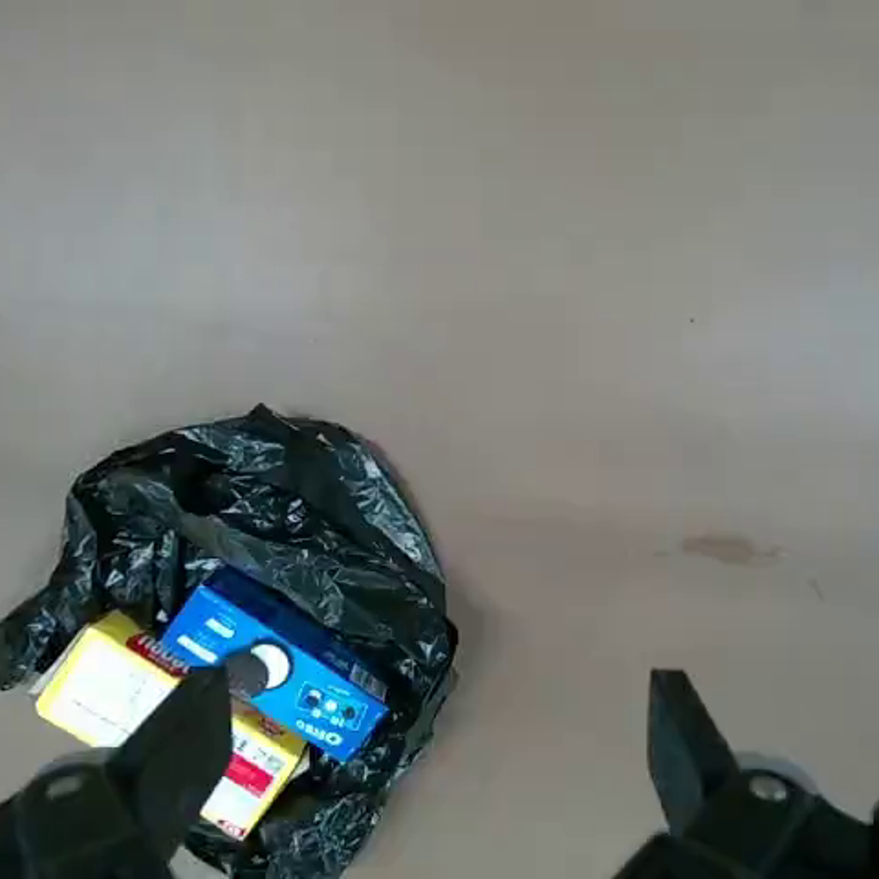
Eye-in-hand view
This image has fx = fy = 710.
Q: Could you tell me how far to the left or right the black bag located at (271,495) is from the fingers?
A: Left 6 inches.
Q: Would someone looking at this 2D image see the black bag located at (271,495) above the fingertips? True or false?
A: True.
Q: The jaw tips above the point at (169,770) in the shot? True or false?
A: True.
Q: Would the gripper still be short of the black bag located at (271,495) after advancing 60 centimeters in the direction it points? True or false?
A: False.
